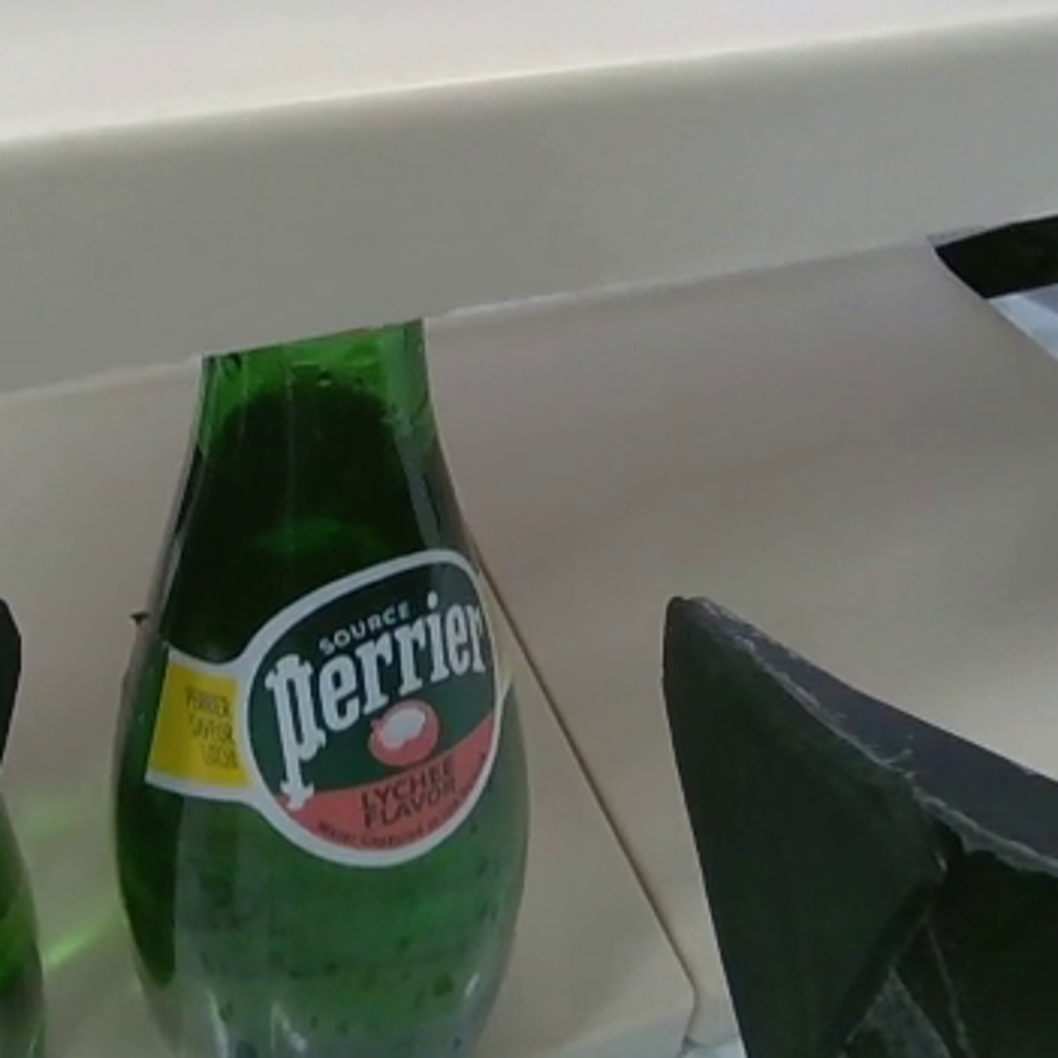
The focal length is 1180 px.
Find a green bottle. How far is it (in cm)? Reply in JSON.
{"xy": [318, 764], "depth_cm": 14.8}
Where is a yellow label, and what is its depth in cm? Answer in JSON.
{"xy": [191, 749], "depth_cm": 15.3}
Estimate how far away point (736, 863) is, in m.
0.120
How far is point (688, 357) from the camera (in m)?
0.407
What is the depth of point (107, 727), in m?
0.288
